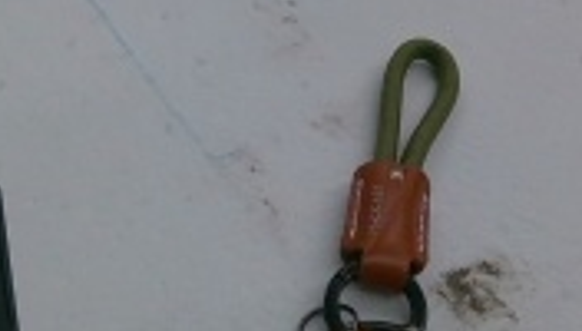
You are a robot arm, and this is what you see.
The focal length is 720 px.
front-most of the point at (x=325, y=289), the point at (x=448, y=143) ... the point at (x=325, y=289)
front-most of the point at (x=77, y=319), the point at (x=266, y=153) ... the point at (x=77, y=319)
front-most of the point at (x=431, y=150), the point at (x=292, y=269) ... the point at (x=292, y=269)
the point at (x=309, y=206) z distance from camera ... 21 cm
the point at (x=292, y=269) ↔ the point at (x=266, y=153) distance ... 4 cm
3D dist the point at (x=77, y=319) to the point at (x=448, y=143) ... 13 cm
